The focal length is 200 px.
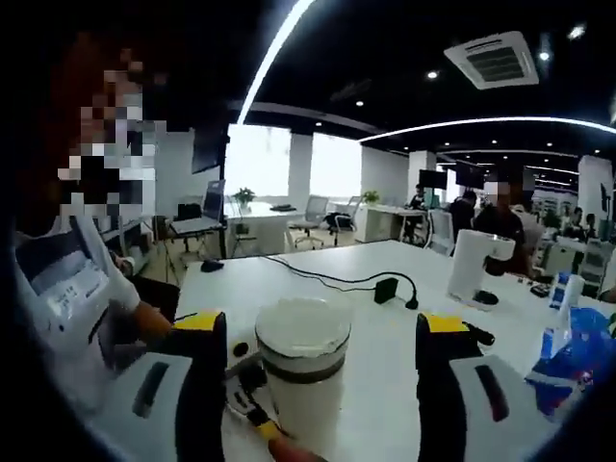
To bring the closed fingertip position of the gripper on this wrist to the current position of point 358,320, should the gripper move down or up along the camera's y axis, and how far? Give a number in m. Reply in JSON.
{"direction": "down", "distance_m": 0.183}

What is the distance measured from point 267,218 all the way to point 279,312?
236.2 centimetres

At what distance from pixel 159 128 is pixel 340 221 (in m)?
3.50

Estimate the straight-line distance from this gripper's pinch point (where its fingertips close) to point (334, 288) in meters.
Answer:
0.53

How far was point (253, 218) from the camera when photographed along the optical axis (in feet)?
7.68

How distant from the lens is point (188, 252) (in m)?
2.78

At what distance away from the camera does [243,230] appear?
9.549 feet

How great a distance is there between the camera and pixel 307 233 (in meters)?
3.93

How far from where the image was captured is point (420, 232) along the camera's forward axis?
160.48 inches

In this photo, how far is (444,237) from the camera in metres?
2.10

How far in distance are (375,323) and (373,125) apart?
5.11 meters

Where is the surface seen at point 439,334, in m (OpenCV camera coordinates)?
(0.055, 0.050, 0.070)

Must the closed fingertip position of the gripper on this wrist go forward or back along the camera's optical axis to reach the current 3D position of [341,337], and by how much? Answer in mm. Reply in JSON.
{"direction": "back", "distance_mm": 19}

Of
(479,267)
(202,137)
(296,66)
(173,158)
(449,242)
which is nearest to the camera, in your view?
(479,267)

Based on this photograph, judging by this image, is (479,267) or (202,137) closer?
(479,267)

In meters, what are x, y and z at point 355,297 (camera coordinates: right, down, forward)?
(0.110, 0.220, 0.569)

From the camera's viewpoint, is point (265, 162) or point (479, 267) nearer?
point (479, 267)

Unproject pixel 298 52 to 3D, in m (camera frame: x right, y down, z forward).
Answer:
(-0.278, -2.434, 2.103)

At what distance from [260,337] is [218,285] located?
581mm

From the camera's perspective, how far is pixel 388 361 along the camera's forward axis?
0.31 metres

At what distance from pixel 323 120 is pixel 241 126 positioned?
7.008ft

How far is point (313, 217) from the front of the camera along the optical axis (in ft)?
12.46

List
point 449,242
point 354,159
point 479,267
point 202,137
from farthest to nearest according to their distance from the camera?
point 354,159 > point 449,242 > point 202,137 > point 479,267

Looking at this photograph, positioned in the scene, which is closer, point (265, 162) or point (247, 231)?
point (247, 231)

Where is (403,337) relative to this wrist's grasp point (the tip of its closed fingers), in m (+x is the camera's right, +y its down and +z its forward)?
(0.179, 0.198, 0.246)

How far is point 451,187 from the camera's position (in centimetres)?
407.5

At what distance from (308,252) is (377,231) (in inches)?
133.32
